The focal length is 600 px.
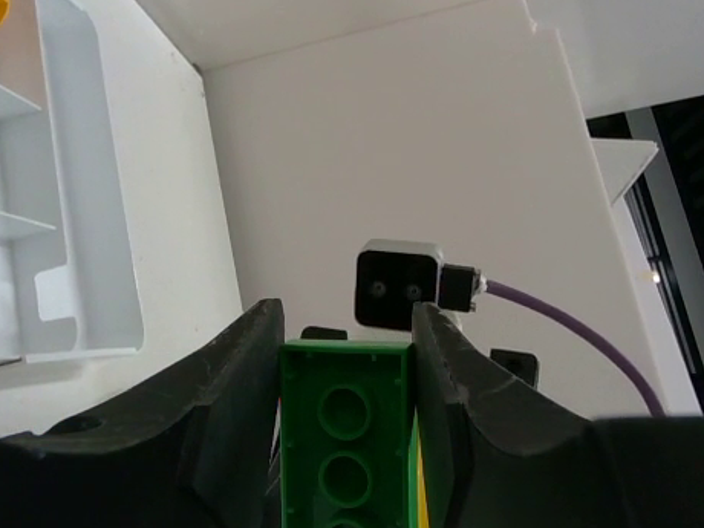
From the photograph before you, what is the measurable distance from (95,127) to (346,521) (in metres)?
0.418

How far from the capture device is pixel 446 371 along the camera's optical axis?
96 millimetres

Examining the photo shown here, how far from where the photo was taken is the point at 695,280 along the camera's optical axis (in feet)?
12.120

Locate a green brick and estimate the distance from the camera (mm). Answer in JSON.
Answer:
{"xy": [348, 470], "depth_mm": 126}

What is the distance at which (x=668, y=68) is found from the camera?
1.246m

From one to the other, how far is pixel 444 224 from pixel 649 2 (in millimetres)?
559

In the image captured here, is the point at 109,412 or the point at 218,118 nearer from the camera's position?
the point at 109,412

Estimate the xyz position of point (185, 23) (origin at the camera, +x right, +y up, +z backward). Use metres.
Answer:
(-0.224, 0.324, -0.805)

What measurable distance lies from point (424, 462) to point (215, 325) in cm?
62.8

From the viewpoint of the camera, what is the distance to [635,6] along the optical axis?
0.986 metres

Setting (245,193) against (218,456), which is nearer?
(218,456)

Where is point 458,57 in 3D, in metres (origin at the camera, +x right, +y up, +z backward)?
(0.159, 0.309, -0.880)

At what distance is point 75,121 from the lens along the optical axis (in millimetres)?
460

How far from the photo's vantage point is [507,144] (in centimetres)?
85.3

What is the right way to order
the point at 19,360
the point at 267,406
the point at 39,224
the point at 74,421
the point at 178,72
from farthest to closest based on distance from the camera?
1. the point at 178,72
2. the point at 39,224
3. the point at 19,360
4. the point at 267,406
5. the point at 74,421

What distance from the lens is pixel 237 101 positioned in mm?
921

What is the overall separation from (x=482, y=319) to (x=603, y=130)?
136.98 inches

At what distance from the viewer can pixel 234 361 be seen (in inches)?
4.01
